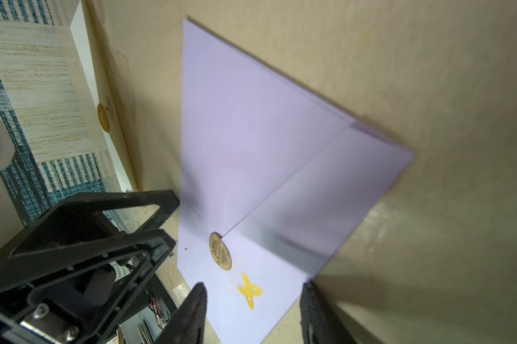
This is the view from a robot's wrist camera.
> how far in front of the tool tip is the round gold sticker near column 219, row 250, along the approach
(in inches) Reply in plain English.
The approach depth from the fingertips to the round gold sticker near column 219, row 250 is about 2.0 inches.
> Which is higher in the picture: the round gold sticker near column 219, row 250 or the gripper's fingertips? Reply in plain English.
In the picture, the round gold sticker near column 219, row 250 appears higher than the gripper's fingertips.
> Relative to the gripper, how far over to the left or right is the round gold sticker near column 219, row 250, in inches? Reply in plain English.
To line the gripper up with the round gold sticker near column 219, row 250, it needs to move 1.0 inches left.
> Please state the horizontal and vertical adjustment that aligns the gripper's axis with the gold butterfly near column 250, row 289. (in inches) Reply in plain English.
In the gripper frame, pointing the fingers straight at the gold butterfly near column 250, row 289 calls for a shift of 0.1 inches left and 1.2 inches down.
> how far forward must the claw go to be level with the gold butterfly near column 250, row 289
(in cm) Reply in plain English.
The forward offset of the gold butterfly near column 250, row 289 from the gripper's fingertips along the gripper's pointing direction is 2.8 centimetres.
